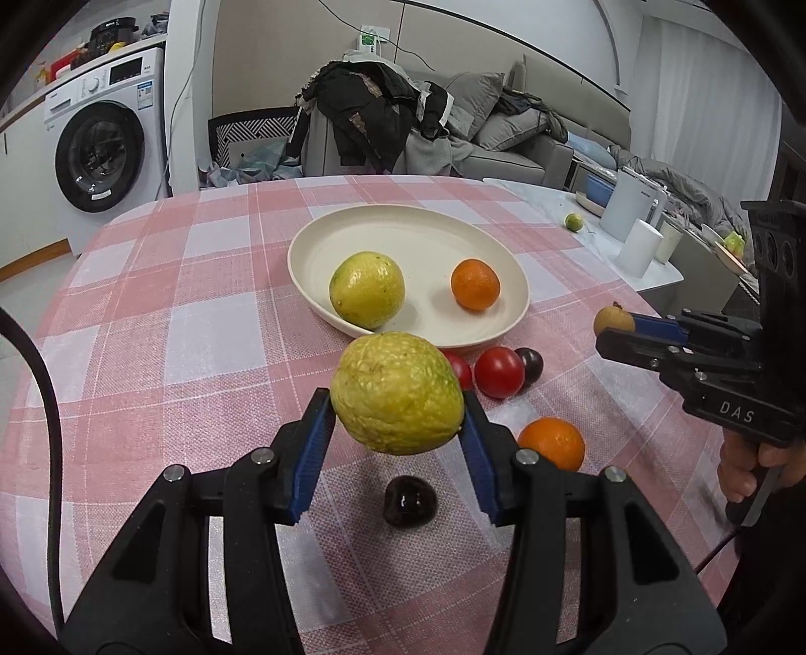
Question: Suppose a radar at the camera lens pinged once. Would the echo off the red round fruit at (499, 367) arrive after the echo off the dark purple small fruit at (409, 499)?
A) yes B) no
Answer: A

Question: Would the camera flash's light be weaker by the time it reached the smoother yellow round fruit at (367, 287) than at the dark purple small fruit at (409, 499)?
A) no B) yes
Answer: B

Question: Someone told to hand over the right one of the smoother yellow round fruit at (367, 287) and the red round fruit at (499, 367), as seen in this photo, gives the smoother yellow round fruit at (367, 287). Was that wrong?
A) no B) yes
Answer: B

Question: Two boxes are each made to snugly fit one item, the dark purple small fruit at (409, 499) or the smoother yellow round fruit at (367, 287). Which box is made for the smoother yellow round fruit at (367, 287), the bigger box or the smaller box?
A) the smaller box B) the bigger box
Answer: B

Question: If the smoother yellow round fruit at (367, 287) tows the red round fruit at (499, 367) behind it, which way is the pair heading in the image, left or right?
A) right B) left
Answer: B

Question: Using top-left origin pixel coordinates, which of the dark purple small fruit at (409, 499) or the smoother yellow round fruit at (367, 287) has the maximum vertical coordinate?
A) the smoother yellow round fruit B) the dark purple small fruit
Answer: B

